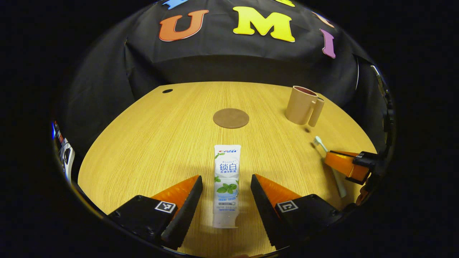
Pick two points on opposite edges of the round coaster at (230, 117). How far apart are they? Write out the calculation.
True span ≈ 8.9 cm
Edge pixels: (213, 118), (248, 118)
Apparent span = 248 - 213 = 35 px
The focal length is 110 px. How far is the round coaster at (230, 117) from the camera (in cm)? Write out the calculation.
Depth = focal length * true span / apparent span = 110 * 8.9 / 35 = 28.0 cm
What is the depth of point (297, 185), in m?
0.14
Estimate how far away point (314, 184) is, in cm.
13.7
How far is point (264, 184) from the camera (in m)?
0.12
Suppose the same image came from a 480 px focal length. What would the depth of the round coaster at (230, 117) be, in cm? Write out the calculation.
Depth = focal length * true span / apparent span = 480 * 8.9 / 35 = 122.1 cm
